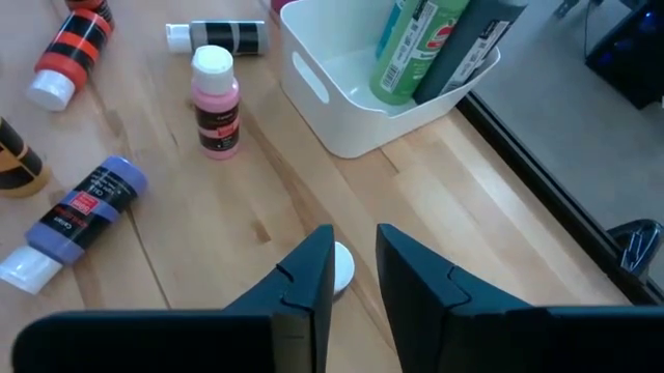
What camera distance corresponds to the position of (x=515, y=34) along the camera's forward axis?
2163 mm

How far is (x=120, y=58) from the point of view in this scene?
1.083 ft

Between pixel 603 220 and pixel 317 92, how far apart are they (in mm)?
1777

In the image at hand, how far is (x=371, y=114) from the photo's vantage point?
0.26 m

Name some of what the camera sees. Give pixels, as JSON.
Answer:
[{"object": "white-capped bottle", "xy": [339, 265]}]

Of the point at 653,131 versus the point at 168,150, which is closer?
the point at 168,150

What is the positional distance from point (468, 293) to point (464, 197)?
29.8 centimetres

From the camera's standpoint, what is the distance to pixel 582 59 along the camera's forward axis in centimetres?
218.0

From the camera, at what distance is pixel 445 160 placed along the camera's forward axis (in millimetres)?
361

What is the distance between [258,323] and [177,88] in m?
0.34

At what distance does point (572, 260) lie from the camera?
33.1cm

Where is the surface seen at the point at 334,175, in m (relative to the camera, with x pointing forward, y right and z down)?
(0.319, 0.004, -0.007)

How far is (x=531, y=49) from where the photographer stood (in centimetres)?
212.0

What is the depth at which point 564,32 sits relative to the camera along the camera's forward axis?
7.566ft

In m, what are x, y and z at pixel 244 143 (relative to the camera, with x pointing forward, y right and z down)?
(0.314, -0.080, -0.037)

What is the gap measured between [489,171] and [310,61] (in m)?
0.23

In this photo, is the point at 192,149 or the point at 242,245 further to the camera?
the point at 192,149

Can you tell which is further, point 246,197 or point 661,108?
point 661,108
